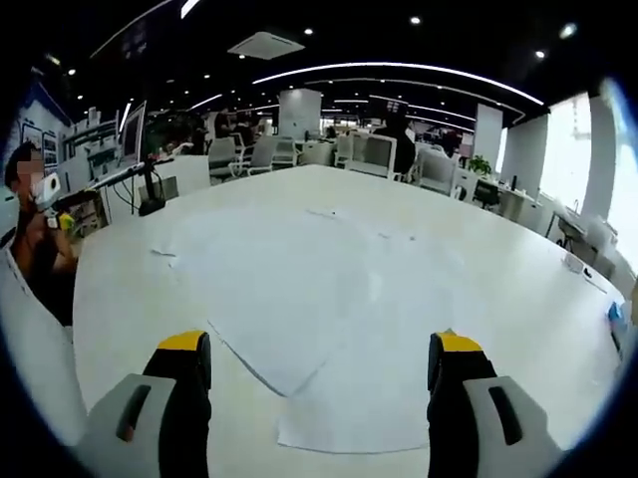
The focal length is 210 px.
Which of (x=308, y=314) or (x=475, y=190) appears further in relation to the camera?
(x=475, y=190)

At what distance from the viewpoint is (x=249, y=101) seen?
470.1cm

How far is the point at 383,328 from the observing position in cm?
22.1

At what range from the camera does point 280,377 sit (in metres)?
0.164

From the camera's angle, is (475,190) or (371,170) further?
(475,190)

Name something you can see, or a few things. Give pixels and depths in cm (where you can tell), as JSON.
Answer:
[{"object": "scattered papers", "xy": [329, 299], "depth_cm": 26.2}, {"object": "white table", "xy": [498, 289]}]

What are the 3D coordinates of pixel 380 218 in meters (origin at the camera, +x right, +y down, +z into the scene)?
(0.149, -0.057, 0.499)

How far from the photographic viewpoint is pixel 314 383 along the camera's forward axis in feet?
0.528

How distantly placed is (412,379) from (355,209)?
44.2 cm

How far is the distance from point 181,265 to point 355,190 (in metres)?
0.592

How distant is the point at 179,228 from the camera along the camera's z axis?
40.9cm

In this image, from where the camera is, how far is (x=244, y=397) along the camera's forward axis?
0.140 m

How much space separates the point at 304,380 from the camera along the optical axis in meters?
0.163

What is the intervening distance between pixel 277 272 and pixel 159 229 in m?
0.348

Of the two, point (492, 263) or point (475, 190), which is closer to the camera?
point (492, 263)

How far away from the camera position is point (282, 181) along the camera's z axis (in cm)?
77.1

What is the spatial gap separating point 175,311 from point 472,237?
0.641 metres

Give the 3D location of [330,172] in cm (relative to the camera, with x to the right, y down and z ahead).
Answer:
(5.3, -33.3, 97.5)
